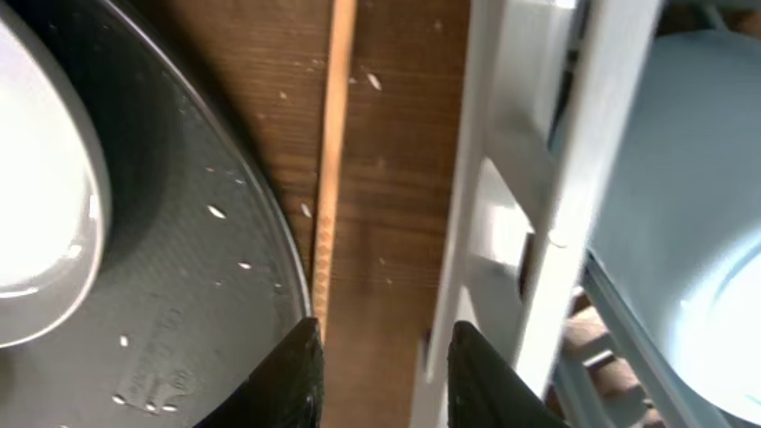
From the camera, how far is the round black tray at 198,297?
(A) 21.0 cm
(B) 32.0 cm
A
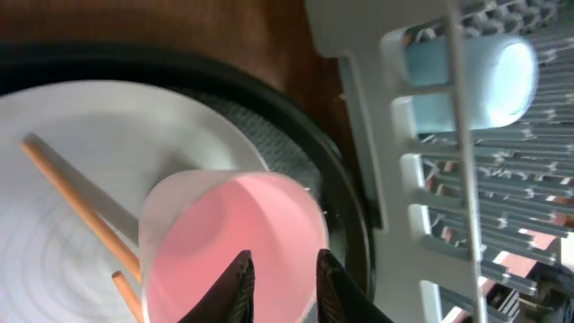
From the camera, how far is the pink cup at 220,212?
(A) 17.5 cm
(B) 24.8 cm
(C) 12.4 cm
A
